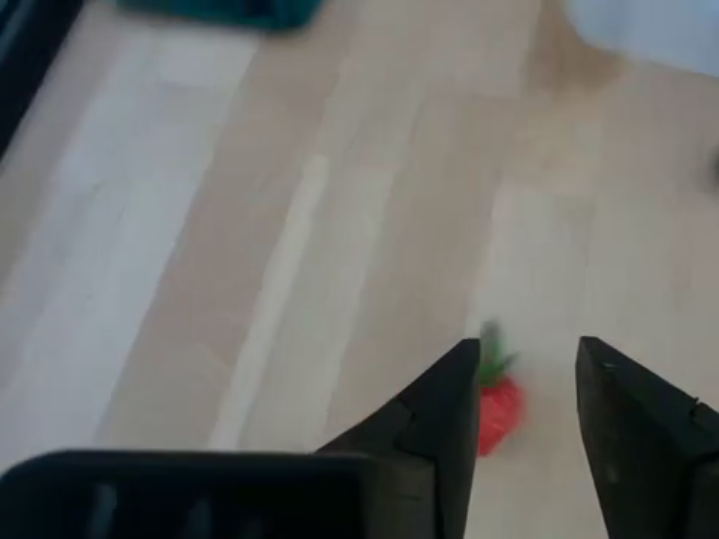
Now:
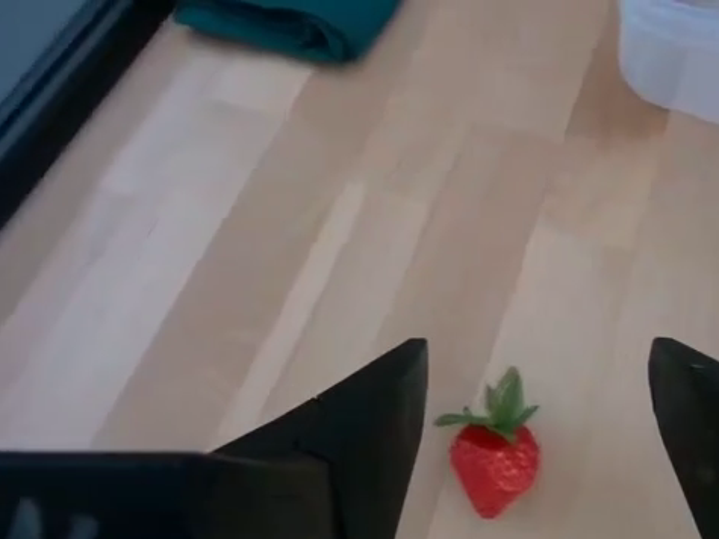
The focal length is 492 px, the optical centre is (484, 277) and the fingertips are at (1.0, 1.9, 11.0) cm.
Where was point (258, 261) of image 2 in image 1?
[231, 244]
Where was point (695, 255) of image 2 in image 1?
[651, 196]
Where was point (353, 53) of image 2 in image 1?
[298, 19]
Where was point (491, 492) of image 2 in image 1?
[486, 433]
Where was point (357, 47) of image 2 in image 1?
[302, 12]
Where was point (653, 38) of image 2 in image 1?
out of view
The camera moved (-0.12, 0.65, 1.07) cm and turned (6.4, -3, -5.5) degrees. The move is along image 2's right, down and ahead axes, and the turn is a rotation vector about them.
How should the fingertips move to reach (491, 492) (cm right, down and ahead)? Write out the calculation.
In image 1: (486, 433)
Lens distortion: small
With the camera's turn undone = (486, 433) rotated by (-6.4, 3, 5.5) degrees = (494, 497)
Shift in y = 497 - 492 = 5 px, too small to triangulate
Depth ≈ 17.1 cm
Right of the camera = (x - centre x) × depth / focal length = (491 - 484) × 17.1 / 492 = 0.2 cm
Down from the camera = (y - centre y) × depth / focal length = (492 - 277) × 17.1 / 492 = 7.5 cm
Offset = (right, down, depth) - fingertips = (0.2, 7.5, 17.1) - (1.0, 1.9, 11.0) = (-0.8, 5.6, 6.1) cm
Between the fingers? no
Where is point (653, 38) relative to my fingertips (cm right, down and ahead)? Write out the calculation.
In image 1: out of view, so can't triangulate
Depth ≈ 20.6 cm
Right of the camera = (x - centre x) × depth / focal length = (653 - 484) × 20.6 / 492 = 7.1 cm
Down from the camera = (y - centre y) × depth / focal length = (38 - 277) × 20.6 / 492 = -10.0 cm
Offset = (right, down, depth) - fingertips = (7.1, -10.0, 20.6) - (1.0, 1.9, 11.0) = (6.1, -11.9, 9.6) cm
Between the fingers? no
